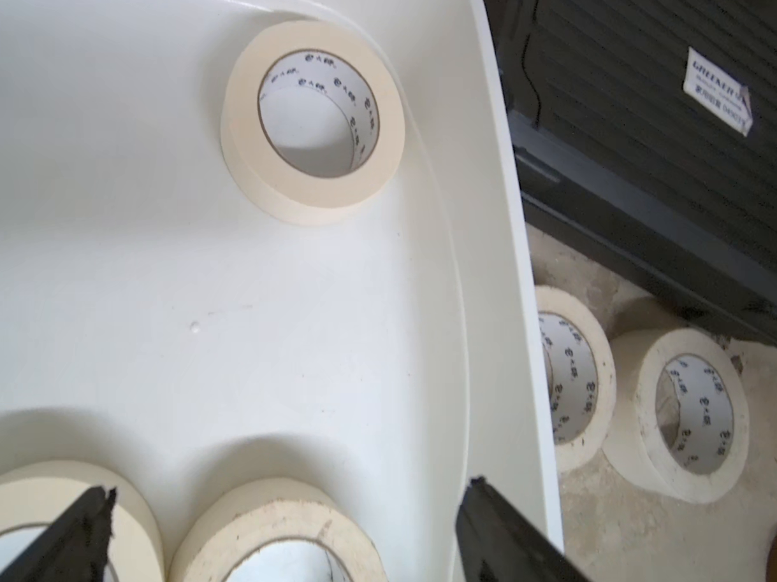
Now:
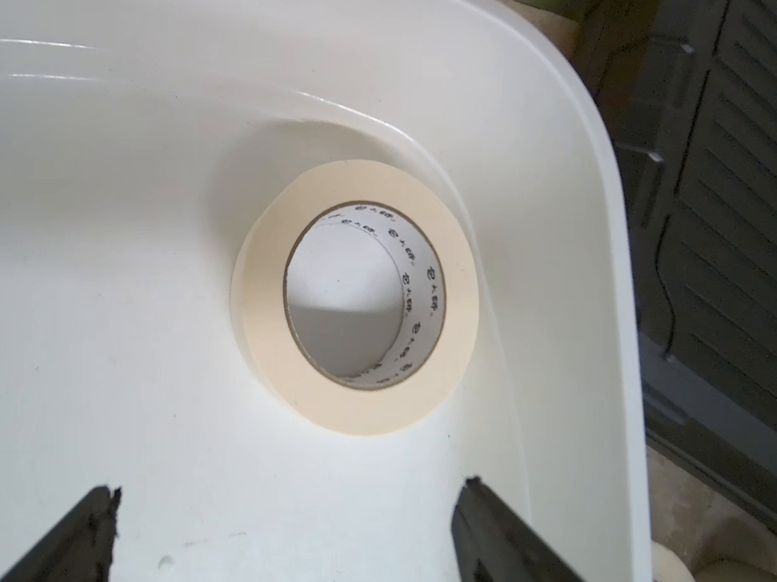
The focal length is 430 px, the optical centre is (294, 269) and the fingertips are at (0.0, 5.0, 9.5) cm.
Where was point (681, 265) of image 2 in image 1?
[542, 67]
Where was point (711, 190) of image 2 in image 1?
[561, 17]
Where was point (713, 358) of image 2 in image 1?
[572, 129]
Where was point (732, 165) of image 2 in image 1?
[576, 1]
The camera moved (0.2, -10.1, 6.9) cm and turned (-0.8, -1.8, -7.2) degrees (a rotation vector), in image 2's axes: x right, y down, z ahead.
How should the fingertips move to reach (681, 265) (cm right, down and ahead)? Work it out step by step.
Same point in image 1: (542, 67)
Lens distortion: small, but non-square pixels can throw off triangulation
Depth ~ 19.6 cm
Right of the camera ~ 17.8 cm
Down from the camera ~ -0.1 cm
Offset = (right, down, depth) - fingertips = (17.8, -0.1, 19.6) - (0.0, 5.0, 9.5) = (17.8, -5.1, 10.1) cm
Between the fingers? no
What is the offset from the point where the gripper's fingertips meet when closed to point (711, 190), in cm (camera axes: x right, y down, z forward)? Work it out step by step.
Same point in image 1: (561, 17)
Lens distortion: small, but non-square pixels can throw off triangulation
Depth ~ 20.8 cm
Right of the camera ~ 20.3 cm
Down from the camera ~ -3.6 cm
Offset = (right, down, depth) - fingertips = (20.3, -3.6, 20.8) - (0.0, 5.0, 9.5) = (20.3, -8.6, 11.3) cm
Between the fingers? no
